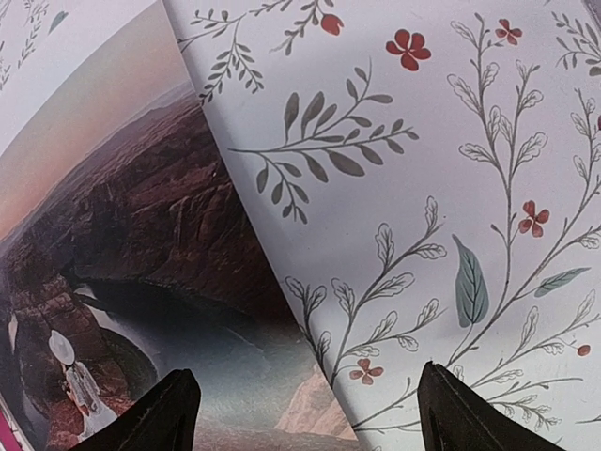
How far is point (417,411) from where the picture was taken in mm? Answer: 110 mm
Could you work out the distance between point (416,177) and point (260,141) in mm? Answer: 57 mm
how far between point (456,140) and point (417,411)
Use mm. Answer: 107 mm
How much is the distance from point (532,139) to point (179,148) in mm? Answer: 137 mm
